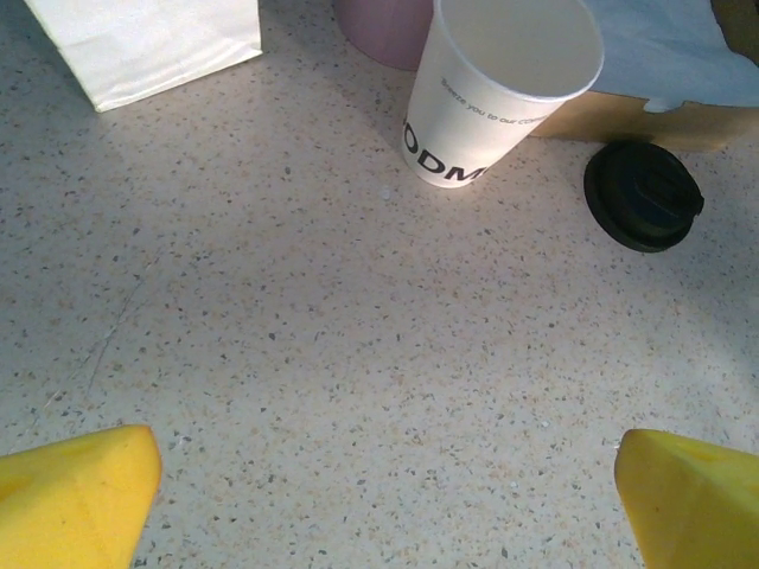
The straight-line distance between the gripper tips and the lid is 31.1 cm.
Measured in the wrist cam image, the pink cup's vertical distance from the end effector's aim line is 8.4 cm up.
